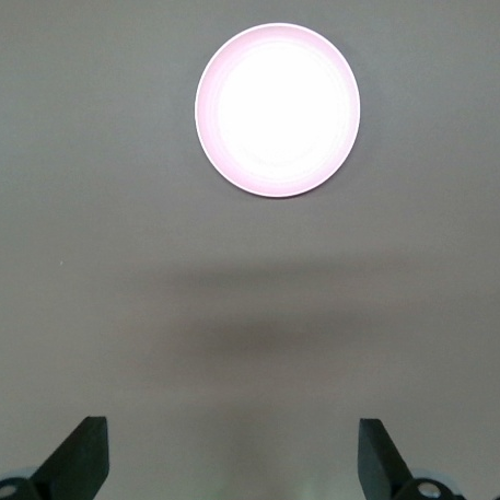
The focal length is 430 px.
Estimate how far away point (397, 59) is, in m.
0.510
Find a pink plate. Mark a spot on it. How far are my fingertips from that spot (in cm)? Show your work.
Where the fingertips would meet: at (235, 427), depth ~ 16.4 cm
Pink plate: at (278, 101), depth ~ 51.6 cm
Ahead = object depth - fingertip depth = 51.6 - 16.4 = 35.2 cm
Right of the fingertips ~ 3.1 cm
Down from the fingertips ~ -26.5 cm
Distance = sqrt(ahead**2 + right**2 + down**2) = sqrt(35.2**2 + 3.1**2 + (-26.5)**2) = 44.2 cm
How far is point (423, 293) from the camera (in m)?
0.571
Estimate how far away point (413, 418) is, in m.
0.611
